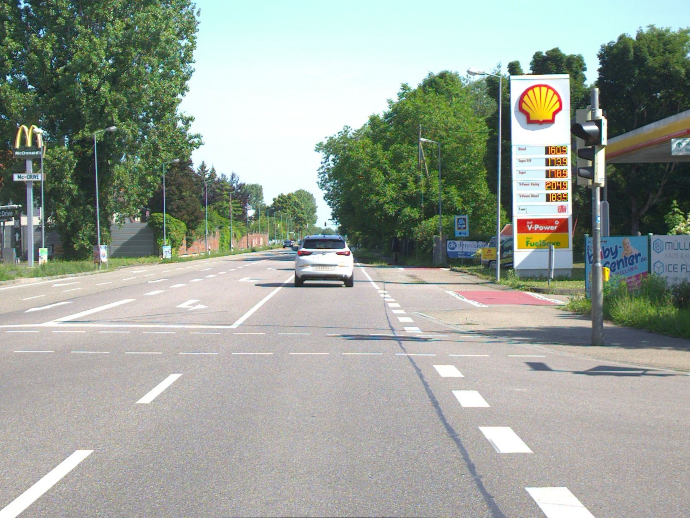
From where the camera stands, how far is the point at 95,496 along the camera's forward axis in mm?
8615

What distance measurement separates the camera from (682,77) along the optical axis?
79.5 m

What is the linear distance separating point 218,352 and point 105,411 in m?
6.69

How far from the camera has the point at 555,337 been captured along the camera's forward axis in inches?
907

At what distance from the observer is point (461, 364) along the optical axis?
711 inches

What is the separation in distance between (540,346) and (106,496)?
13.2 meters

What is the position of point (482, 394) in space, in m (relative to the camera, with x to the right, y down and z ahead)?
(1.36, 1.33, 14.61)

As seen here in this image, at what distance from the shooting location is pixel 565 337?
23070mm

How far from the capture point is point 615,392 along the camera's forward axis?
586 inches

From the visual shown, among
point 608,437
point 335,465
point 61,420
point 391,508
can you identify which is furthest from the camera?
point 61,420

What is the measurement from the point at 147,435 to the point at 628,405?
15.4 ft

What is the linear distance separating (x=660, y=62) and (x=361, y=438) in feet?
236

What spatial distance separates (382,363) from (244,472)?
8377 millimetres

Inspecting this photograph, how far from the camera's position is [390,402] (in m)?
13.8

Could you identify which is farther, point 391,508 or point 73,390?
point 73,390

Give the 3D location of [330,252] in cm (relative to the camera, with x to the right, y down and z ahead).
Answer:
(-42, -19, 4460)

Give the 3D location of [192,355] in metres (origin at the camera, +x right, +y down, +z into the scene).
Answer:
(-1.95, 1.23, 18.88)

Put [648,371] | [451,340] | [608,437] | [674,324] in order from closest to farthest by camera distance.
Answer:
[608,437] < [648,371] < [451,340] < [674,324]

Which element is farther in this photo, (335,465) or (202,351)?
(202,351)

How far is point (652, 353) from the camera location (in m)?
20.2

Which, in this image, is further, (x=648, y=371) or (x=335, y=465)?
(x=648, y=371)

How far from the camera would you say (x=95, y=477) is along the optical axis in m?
9.32

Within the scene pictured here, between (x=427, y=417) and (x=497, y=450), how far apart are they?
203 centimetres
